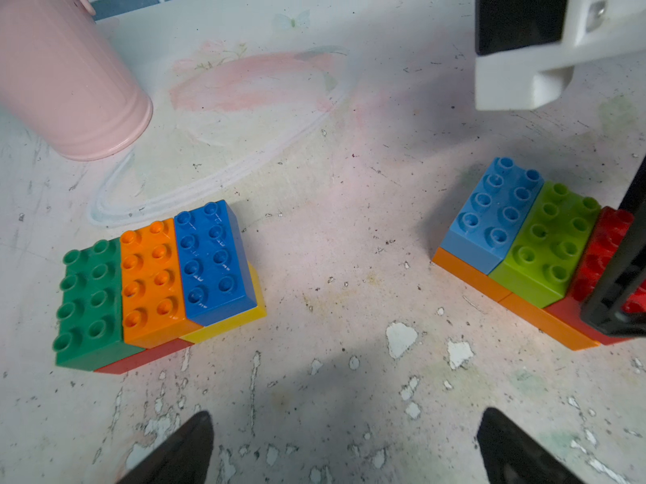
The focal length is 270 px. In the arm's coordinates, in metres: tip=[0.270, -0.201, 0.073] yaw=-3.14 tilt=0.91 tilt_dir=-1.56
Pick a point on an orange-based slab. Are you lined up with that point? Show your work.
Orange-based slab: at (525, 234)
Spot straight below the gripper: (348, 406)
Error right in the picture: about 0.094 m
Error up in the picture: about 0.077 m
Picture right, in the arm's axes = (cos(yaw), sin(yaw)) = (cos(-3.14), sin(-3.14)) = (-1.000, -0.002)
Picture up, in the arm's axes = (-sin(yaw), cos(yaw)) = (0.002, -1.000)
Move = error right * picture right + error up * picture up = 0.094 * (-1.000, -0.002) + 0.077 * (0.002, -1.000) = (-0.094, -0.077) m
Target = tip + move = (0.270, -0.201) + (-0.094, -0.077) = (0.176, -0.278) m
Distance to move = sqrt((-0.094)^2 + (-0.077)^2) = 0.122 m
Lined up (within 0.02 m)? 0.122 >= 0.02, so no
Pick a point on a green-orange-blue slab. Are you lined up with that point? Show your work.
Green-orange-blue slab: at (152, 276)
Spot straight below the gripper: (348, 406)
Error right in the picture: about -0.108 m
Error up in the picture: about 0.060 m
Picture right, in the arm's axes = (cos(yaw), sin(yaw)) = (cos(-3.14), sin(-3.14)) = (-1.000, -0.002)
Picture up, in the arm's axes = (-sin(yaw), cos(yaw)) = (0.002, -1.000)
Move = error right * picture right + error up * picture up = -0.108 * (-1.000, -0.002) + 0.060 * (0.002, -1.000) = (0.108, -0.060) m
Target = tip + move = (0.270, -0.201) + (0.108, -0.060) = (0.378, -0.261) m
Distance to move = sqrt(0.108^2 + (-0.060)^2) = 0.124 m
Lined up (within 0.02 m)? 0.124 >= 0.02, so no
